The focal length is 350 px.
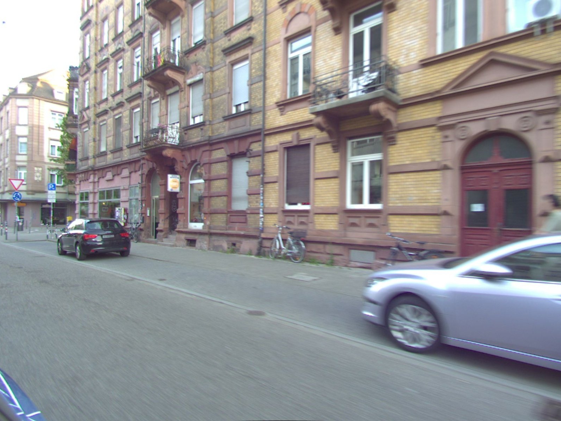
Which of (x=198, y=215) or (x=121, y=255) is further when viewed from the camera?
(x=198, y=215)

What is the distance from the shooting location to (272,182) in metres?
12.3

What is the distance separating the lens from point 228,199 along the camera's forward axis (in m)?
14.1

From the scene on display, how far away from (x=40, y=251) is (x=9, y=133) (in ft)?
123

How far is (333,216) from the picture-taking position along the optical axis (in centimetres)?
1053

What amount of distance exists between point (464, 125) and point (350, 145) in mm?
3218

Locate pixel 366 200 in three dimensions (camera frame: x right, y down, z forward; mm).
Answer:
(2678, -307, 10912)

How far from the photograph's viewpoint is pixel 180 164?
52.7ft

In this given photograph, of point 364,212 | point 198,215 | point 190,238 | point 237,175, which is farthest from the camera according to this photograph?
point 198,215

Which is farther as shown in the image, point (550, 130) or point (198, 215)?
point (198, 215)

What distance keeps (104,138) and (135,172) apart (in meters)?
5.39

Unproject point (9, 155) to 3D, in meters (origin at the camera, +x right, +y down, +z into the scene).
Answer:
(-33.17, -6.53, 42.98)

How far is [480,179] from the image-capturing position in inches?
320

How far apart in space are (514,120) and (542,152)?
88 centimetres

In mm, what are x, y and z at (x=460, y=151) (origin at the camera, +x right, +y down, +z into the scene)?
(4210, -1335, 8168)

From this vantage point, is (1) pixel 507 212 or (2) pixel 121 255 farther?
(2) pixel 121 255

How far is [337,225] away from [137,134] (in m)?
14.6

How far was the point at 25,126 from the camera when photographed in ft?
140

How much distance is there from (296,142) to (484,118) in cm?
551

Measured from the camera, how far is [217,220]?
47.6ft

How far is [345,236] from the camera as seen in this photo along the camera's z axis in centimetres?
1021

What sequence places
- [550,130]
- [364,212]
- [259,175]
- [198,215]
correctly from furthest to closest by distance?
[198,215], [259,175], [364,212], [550,130]

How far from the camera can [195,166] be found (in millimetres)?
16041
